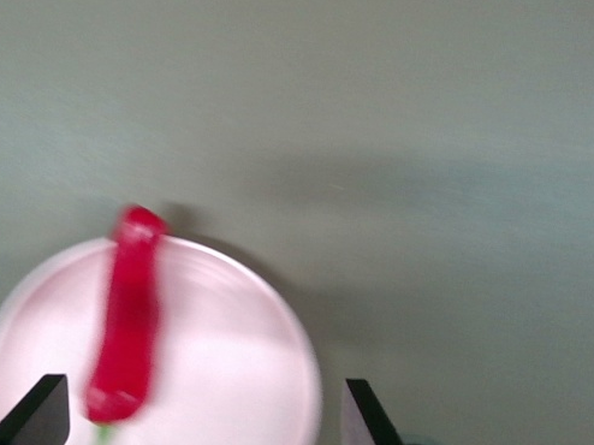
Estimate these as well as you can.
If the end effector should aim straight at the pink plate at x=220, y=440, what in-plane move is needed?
Adjust 0.0 centimeters to the right and 8.5 centimeters down.

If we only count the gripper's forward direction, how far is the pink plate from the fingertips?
12.7 centimeters forward.

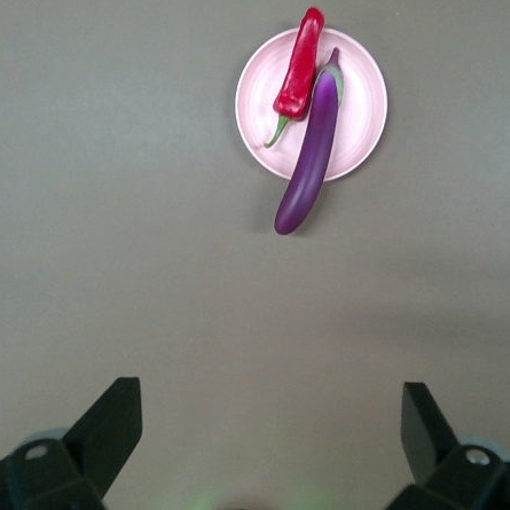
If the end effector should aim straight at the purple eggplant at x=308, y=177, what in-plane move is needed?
Adjust 2.0 centimeters to the right and 10.6 centimeters up.

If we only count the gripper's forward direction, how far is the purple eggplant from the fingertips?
40.1 centimeters forward.

